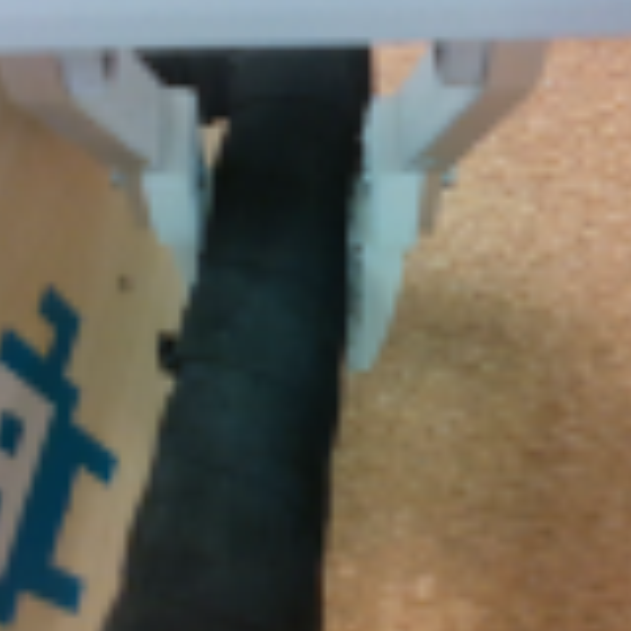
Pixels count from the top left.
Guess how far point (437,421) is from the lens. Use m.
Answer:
Approx. 0.290 metres.
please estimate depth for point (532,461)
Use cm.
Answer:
Approx. 27.6 centimetres.
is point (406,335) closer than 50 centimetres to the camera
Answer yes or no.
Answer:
Yes.
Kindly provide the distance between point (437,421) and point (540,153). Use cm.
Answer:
Approx. 12.2 centimetres.
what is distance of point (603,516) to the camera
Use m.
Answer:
Approx. 0.262 metres.
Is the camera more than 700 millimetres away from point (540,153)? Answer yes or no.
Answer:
No.
